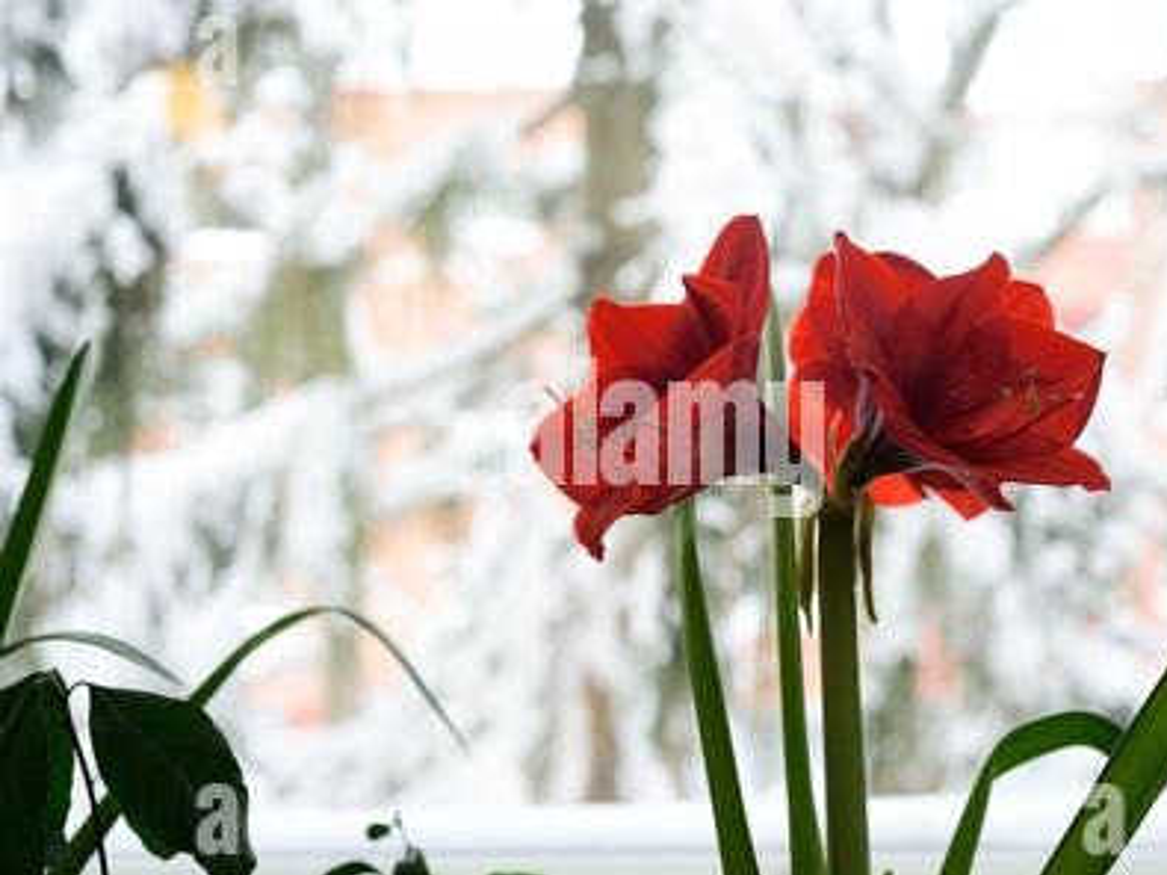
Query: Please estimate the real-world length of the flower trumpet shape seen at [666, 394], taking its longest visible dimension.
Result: roughly 15 cm
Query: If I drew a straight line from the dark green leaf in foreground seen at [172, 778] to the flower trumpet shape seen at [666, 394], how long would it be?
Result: roughly 26 cm
